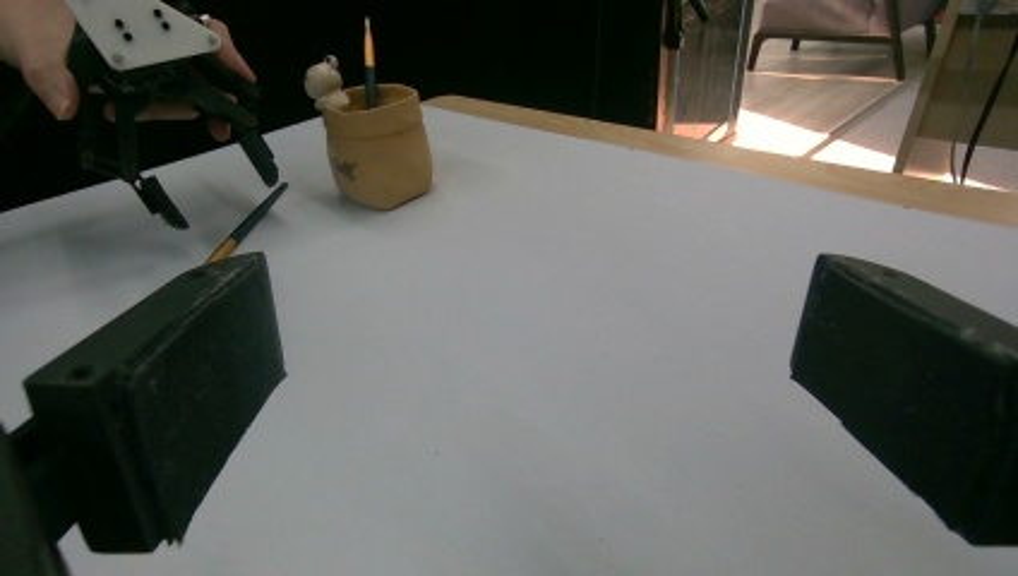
Depth to the small figurine at (322, 78), please. (in centimetres) Tell me briefly.
The camera sees the small figurine at (322, 78) at a depth of 37.1 centimeters.

How wide is the cup at (375, 138) where the fingers would close on it, in centimetres? Tell me briefly.
Measured across, the cup at (375, 138) comes to 7.3 centimeters.

